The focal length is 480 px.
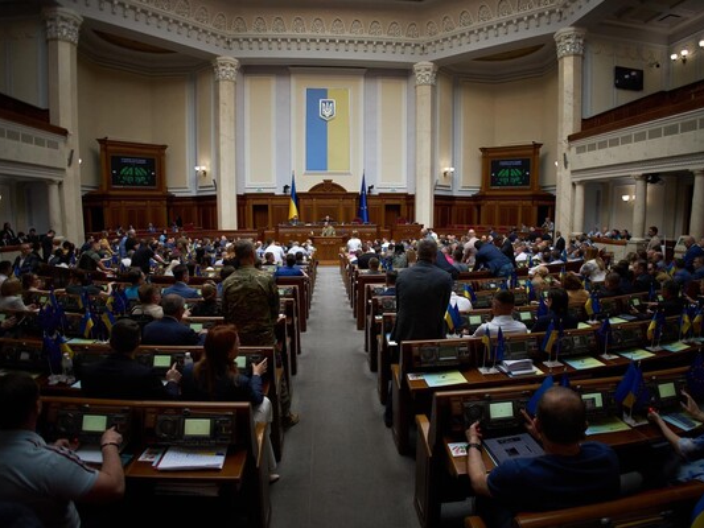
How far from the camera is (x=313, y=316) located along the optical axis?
8895mm

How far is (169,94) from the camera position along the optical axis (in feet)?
68.6

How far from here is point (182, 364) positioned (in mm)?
3584

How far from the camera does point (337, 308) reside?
955 centimetres

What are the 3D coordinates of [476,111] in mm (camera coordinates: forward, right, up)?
(21283, 5614, 6882)

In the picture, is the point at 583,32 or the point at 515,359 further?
the point at 583,32

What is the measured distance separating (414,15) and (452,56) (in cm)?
247

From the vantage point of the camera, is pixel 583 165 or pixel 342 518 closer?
pixel 342 518

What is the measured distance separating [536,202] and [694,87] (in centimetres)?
646

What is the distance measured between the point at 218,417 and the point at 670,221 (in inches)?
685

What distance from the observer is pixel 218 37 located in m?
18.6

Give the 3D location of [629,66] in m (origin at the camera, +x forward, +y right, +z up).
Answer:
(16.70, 9.94, 7.07)

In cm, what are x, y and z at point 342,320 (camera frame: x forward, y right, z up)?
(861, -16, -102)

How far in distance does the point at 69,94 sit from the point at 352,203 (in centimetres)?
1060

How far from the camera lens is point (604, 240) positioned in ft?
47.7

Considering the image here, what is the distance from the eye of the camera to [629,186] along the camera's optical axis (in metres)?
16.4

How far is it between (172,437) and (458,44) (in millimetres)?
19328

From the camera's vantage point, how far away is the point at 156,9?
16.4 m

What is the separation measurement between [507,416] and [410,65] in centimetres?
1934

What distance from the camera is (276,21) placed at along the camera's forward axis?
19.0 m

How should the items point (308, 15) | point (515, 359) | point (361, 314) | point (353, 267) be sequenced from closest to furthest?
1. point (515, 359)
2. point (361, 314)
3. point (353, 267)
4. point (308, 15)

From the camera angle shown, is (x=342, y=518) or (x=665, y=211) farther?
(x=665, y=211)

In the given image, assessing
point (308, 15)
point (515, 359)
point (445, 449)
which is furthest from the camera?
point (308, 15)
